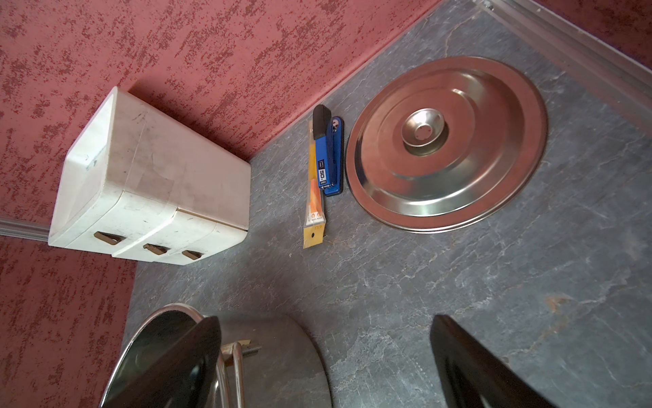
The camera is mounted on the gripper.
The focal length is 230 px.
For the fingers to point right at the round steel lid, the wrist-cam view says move up.
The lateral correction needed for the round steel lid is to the right.
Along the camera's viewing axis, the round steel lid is 0.309 m out.
